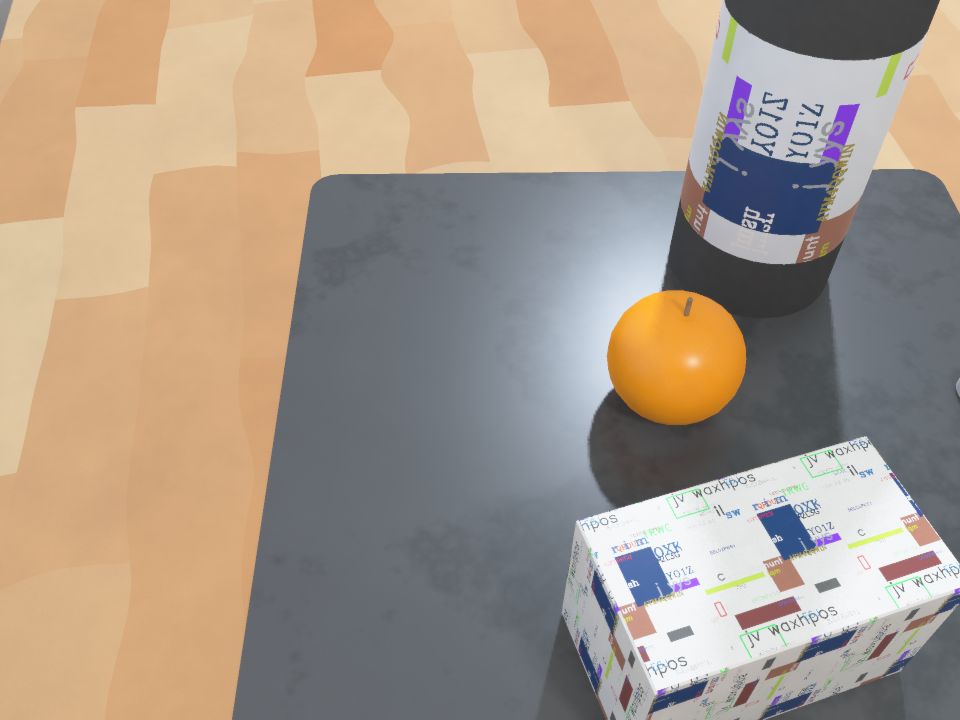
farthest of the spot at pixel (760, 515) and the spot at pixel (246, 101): the spot at pixel (246, 101)
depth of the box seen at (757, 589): 12.6 inches
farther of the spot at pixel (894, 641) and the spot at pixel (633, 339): the spot at pixel (633, 339)
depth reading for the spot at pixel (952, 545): 16.4 inches
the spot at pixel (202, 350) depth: 19.2 inches
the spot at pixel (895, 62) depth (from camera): 15.5 inches
